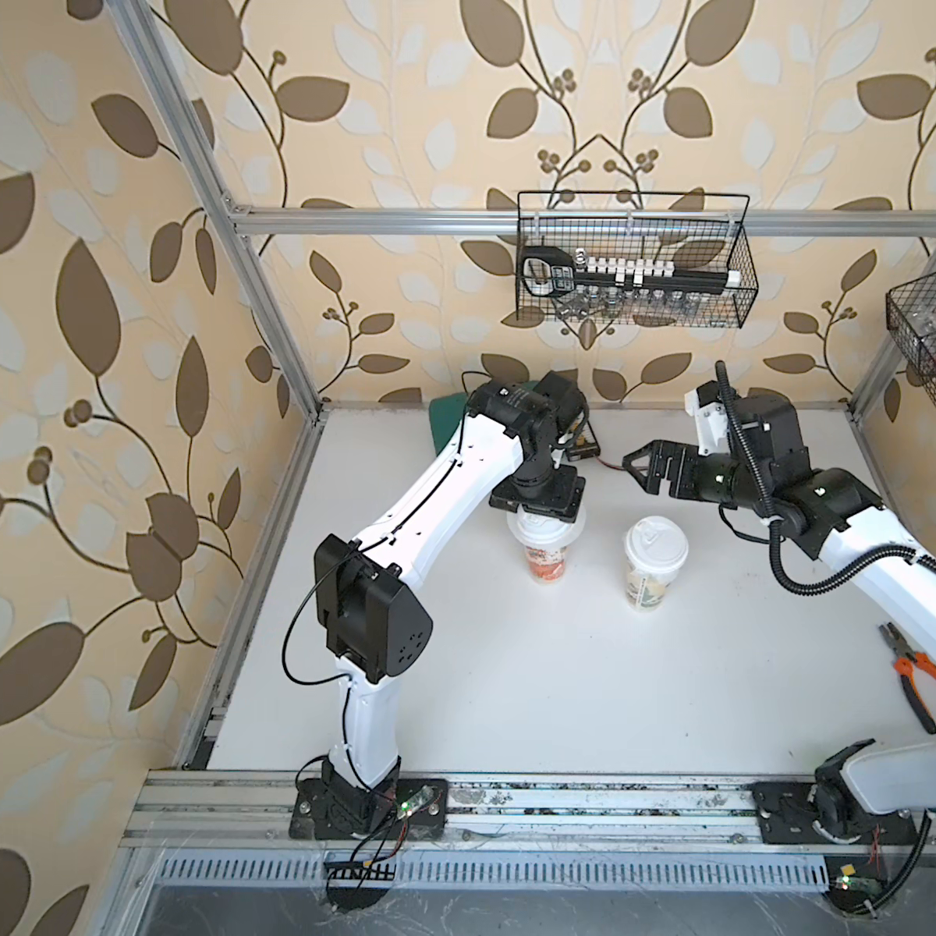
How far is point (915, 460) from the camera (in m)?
1.137
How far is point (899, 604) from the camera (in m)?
0.490
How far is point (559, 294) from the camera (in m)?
0.915
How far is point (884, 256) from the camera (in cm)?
100.4
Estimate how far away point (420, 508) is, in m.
0.522
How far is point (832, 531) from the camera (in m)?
0.524
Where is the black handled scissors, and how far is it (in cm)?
(555, 257), 81.5 cm
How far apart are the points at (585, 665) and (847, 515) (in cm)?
48.8
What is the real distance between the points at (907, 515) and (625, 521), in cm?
64.9
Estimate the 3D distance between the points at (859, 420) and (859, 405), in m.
0.039
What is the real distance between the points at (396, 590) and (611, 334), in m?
0.794
